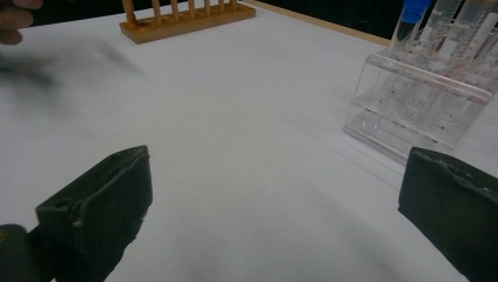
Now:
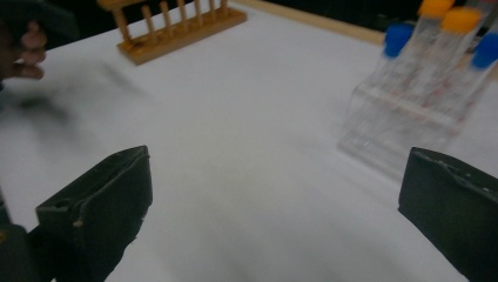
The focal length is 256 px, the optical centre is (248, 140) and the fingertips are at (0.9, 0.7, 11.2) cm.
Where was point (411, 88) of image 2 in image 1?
[429, 63]
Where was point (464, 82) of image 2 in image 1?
[488, 61]
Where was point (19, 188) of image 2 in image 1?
out of view
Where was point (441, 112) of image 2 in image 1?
[466, 83]
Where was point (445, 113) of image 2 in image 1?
[471, 84]
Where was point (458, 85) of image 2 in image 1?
[481, 63]
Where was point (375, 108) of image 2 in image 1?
[389, 81]
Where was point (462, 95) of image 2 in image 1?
[487, 71]
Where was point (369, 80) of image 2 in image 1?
[383, 53]
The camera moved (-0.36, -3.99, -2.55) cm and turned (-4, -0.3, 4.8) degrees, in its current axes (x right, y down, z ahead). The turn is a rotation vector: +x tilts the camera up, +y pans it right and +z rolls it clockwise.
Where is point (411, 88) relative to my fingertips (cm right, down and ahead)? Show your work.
Same point in image 1: (429, 63)
Lens distortion: small
Without the rotation = (429, 63) rotated by (4, 0.3, -4.8) degrees = (428, 27)
Parallax in y = 27 − 88 = -61 px
Pixels from centre = 27 − 140 = -113 px
Depth = (focal length × move down − pixels from centre × move ahead) ÷ parallax = (256 × (-3.99) − (-113) × (-2.55)) ÷ (-61) = (-1021.44 − 288.15) ÷ (-61) = -1309.59 ÷ (-61) = 21.5 cm
Right of the camera = (x − centre x) × depth ÷ focal length = (411 − 248) × 21.5 ÷ 256 = 13.7 cm
Down from the camera = (y − centre y) × depth ÷ focal length = (88 − 140) × 21.5 ÷ 256 = -4.4 cm
From the fingertips = (right, down, depth) − fingertips = (13.7, -4.4, 21.5) − (0.9, 0.7, 11.2) = (12.8, -5.1, 10.3) cm
If I closed now, would that point be between the fingertips? no
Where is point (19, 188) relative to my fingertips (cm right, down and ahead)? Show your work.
Same point in image 1: out of view, so can't triangulate
Depth by eye ≈ 24.4 cm
Right of the camera ≈ -22.1 cm
Down from the camera ≈ 4.6 cm
From the fingertips = (right, down, depth) − fingertips = (-22.1, 4.6, 24.4) − (0.9, 0.7, 11.2) = (-23.0, 3.9, 13.2) cm
If I closed now, would that point be between the fingertips? no
